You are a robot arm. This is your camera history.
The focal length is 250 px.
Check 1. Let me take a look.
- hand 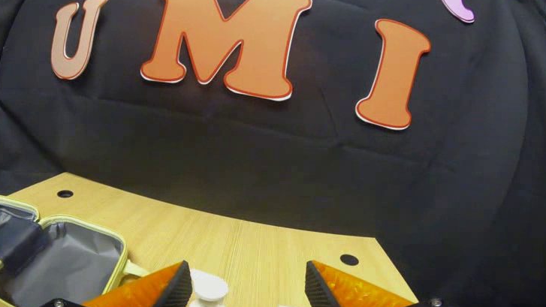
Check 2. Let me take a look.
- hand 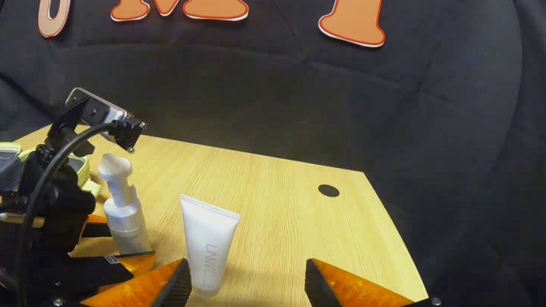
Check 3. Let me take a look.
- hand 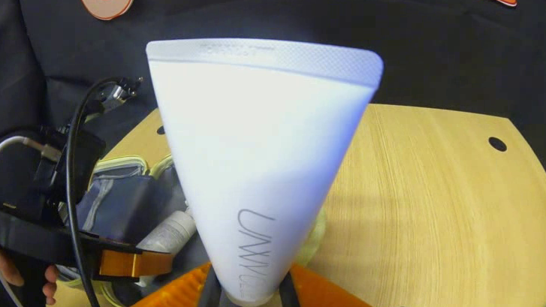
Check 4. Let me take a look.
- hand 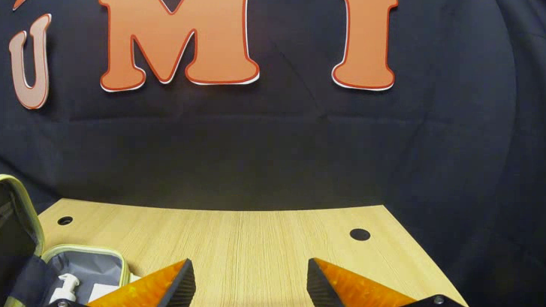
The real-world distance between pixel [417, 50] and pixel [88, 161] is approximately 91 centimeters.
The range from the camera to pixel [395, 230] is 55 centimeters.
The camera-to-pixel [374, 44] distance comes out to 45 centimeters.
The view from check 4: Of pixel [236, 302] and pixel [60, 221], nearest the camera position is pixel [236, 302].
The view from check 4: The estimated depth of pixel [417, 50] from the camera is 46 centimeters.
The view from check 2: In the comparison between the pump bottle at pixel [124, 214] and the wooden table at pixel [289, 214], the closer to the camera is the pump bottle.
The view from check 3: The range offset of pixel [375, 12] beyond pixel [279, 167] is 30 centimeters.
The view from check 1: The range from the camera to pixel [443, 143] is 55 centimeters.
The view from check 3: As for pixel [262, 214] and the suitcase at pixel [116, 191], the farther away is the suitcase at pixel [116, 191].
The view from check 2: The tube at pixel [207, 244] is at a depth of 20 centimeters.
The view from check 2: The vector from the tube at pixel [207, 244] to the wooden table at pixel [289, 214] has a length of 27 centimeters.
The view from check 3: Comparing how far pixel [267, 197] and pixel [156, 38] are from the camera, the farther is pixel [156, 38].
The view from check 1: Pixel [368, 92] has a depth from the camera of 51 centimeters.
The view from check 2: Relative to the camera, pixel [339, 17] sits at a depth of 44 centimeters.
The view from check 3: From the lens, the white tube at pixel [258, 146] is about 5 centimeters away.
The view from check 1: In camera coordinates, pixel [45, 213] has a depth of 38 centimeters.
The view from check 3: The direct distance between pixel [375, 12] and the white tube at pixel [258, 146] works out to 48 centimeters.
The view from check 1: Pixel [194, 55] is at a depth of 48 centimeters.
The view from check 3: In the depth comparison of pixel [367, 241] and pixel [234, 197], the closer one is pixel [234, 197].
